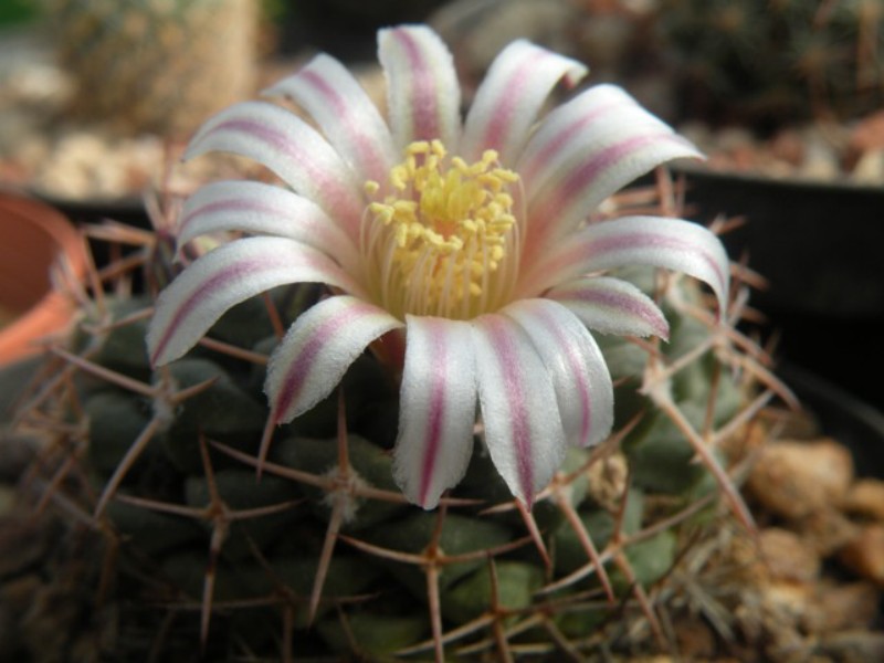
<question>Does the cactus flower @ (x=440, y=251) appear deeper in the image than the pebble @ (x=801, y=476)?</question>
<answer>Nope.</answer>
<question>depth from camera for the striped petal @ (x=231, y=288)
Answer in centimetres.</question>
<answer>Looks like 9.0 centimeters.</answer>
<question>How far would I have to move to get from the striped petal @ (x=231, y=288) to the flower center @ (x=442, y=233) in a straight line in centimetres?</question>
<answer>About 1.6 centimeters.</answer>
<question>What's the distance from my viewpoint to the flower center in centimetres?</question>
<answer>About 10.1 centimeters.</answer>
<question>Is the spot at pixel (x=755, y=232) nearer the camera than the spot at pixel (x=494, y=280), or is it the reverse?</question>
<answer>Should be the spot at pixel (x=494, y=280).</answer>
